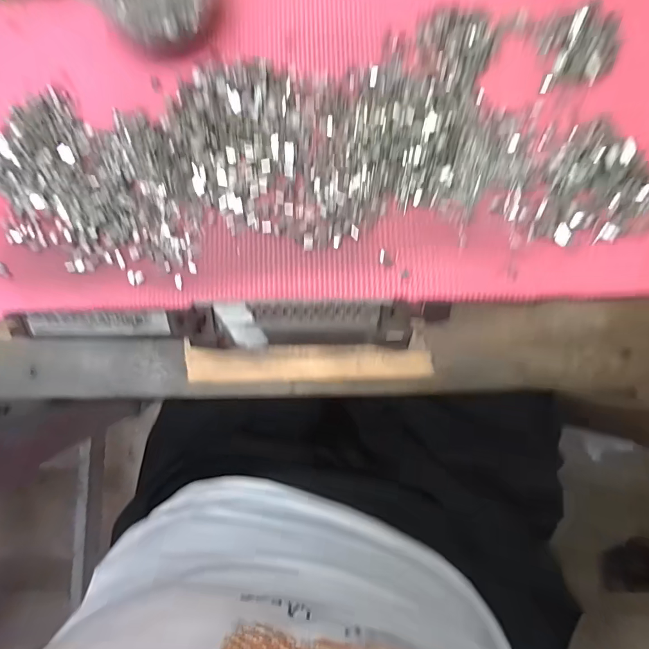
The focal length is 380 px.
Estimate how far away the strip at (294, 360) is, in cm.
27.6
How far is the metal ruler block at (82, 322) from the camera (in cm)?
27.8
